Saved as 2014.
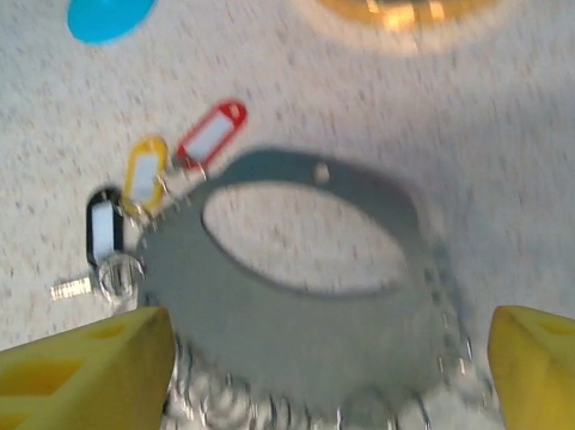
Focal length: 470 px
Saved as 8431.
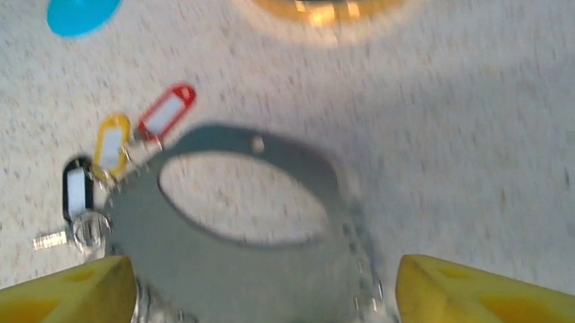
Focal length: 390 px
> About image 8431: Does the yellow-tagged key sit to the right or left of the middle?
left
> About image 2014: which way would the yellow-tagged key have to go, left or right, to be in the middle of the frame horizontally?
right
